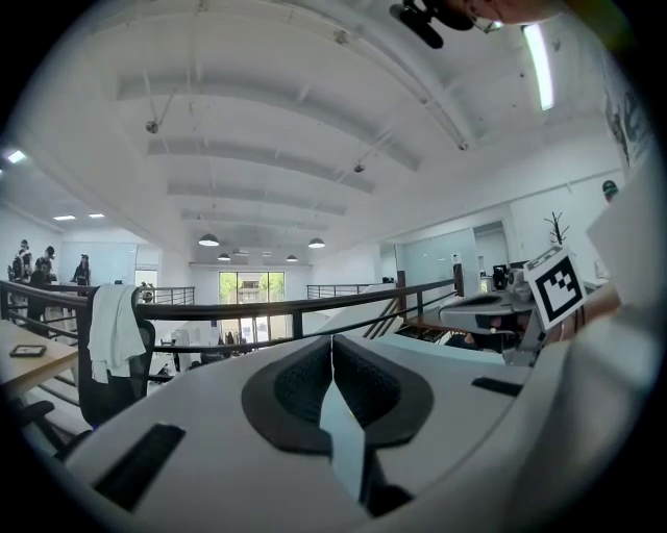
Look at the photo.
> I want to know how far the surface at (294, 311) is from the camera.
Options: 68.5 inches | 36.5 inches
36.5 inches
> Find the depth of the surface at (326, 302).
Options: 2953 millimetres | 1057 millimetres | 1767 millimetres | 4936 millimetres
1057 millimetres
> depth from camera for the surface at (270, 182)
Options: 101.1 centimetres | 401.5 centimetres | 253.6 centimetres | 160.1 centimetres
401.5 centimetres
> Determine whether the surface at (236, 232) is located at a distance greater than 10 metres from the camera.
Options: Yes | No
No
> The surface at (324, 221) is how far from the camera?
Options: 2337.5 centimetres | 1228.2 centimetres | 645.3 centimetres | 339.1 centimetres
645.3 centimetres
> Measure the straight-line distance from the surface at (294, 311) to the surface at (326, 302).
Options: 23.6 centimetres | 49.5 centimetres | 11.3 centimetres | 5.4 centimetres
23.6 centimetres
